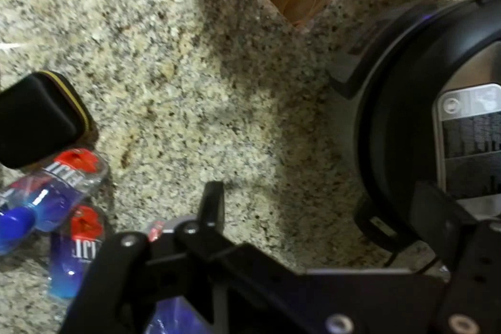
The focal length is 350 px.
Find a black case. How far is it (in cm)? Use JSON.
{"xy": [34, 120], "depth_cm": 45.6}
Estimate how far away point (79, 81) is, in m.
0.49
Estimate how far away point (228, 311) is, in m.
0.10
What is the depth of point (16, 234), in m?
0.40
